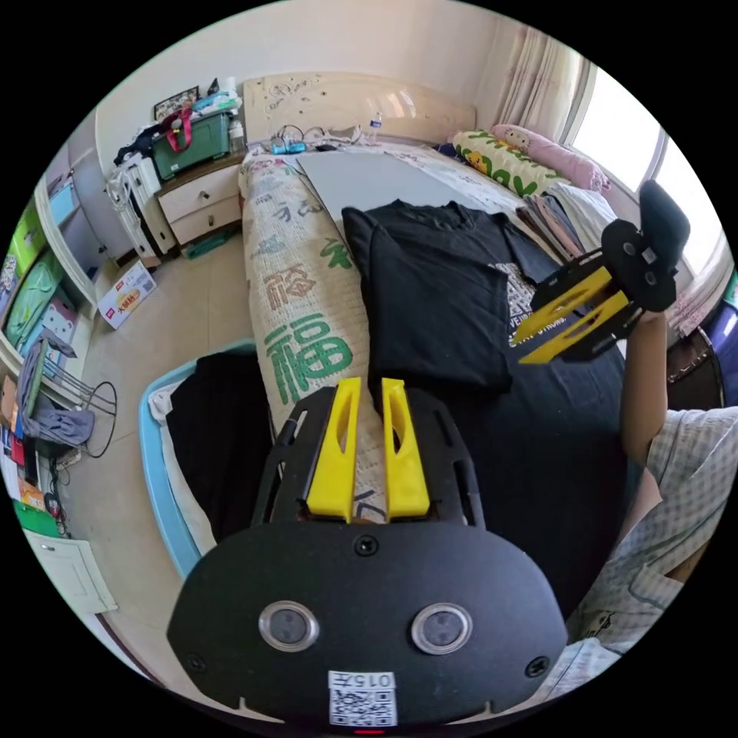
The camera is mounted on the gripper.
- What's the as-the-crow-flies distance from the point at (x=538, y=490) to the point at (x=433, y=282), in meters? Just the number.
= 0.250
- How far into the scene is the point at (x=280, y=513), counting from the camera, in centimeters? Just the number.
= 5.5
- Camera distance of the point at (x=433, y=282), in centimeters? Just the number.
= 24.0
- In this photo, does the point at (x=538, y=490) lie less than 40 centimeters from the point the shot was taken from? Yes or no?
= Yes
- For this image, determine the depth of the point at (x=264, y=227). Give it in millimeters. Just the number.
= 319
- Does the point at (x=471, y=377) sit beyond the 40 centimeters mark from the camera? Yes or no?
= No
